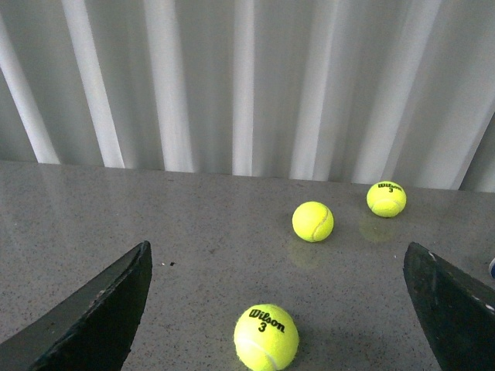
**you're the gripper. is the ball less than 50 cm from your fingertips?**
Yes.

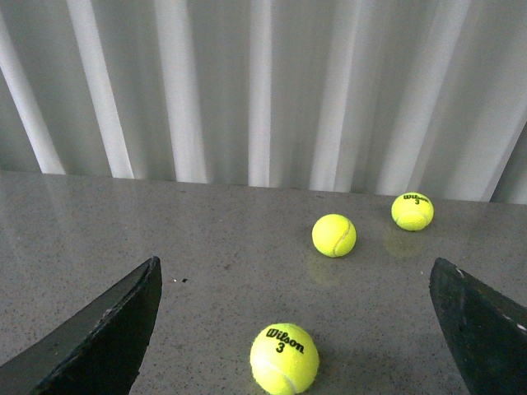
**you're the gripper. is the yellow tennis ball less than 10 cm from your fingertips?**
No.

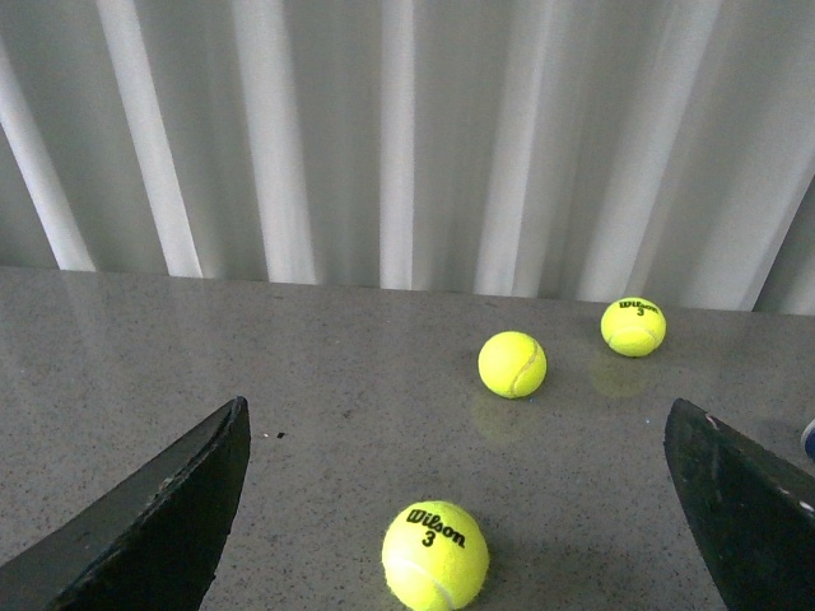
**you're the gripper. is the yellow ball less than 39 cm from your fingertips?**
Yes.

